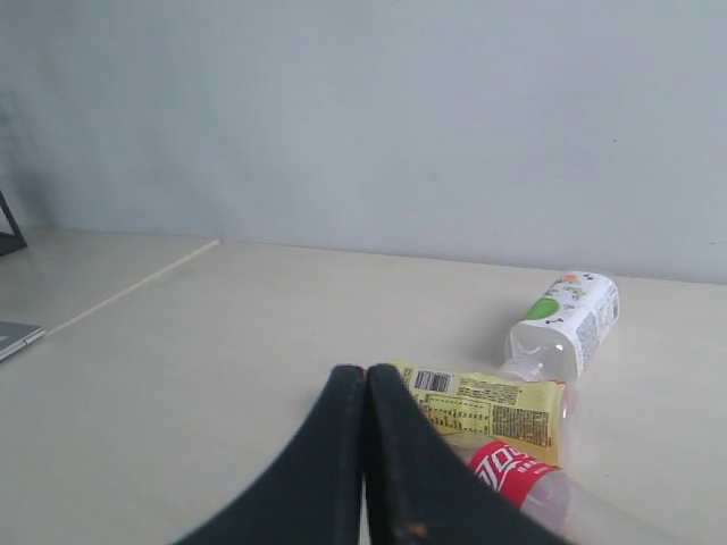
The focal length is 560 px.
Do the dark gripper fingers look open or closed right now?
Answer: They look closed
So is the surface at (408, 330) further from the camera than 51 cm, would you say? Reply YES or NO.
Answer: YES
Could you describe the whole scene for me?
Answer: A dark gripper reaches in from the bottom over a pale, mostly bare tabletop with a plain greyish wall behind it. Several items with white, yellow and red labels lie on their sides towards the right. Parts of a grey object and a dark object show at the left edge.
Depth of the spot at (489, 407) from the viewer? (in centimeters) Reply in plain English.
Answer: That's 43.9 cm.
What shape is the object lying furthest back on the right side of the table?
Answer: Roughly cylindrical
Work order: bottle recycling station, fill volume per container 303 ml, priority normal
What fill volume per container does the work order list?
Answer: 303 ml
